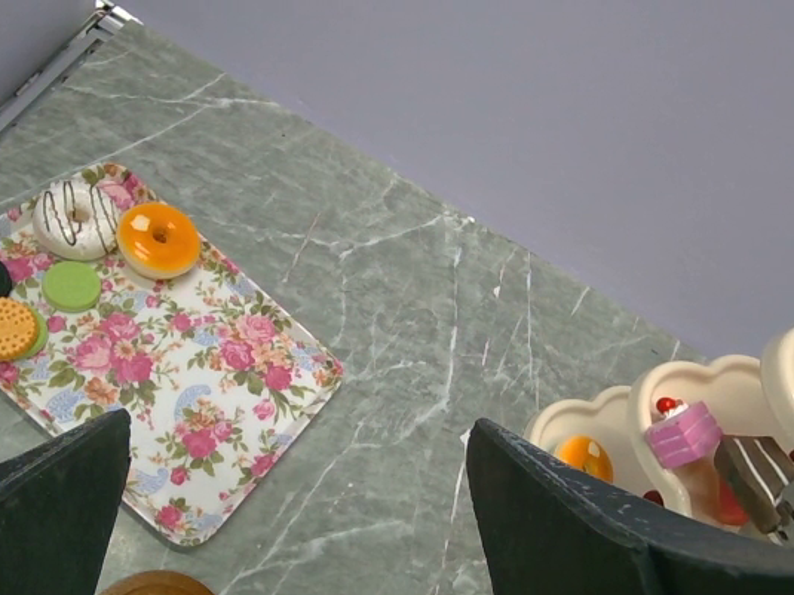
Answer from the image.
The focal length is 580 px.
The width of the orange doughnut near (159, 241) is 6.8 centimeters.
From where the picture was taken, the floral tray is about 48.9 centimeters away.
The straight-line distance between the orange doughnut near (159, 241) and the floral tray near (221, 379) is 13.1 centimeters.
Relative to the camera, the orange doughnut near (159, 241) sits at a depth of 49.9 centimeters.
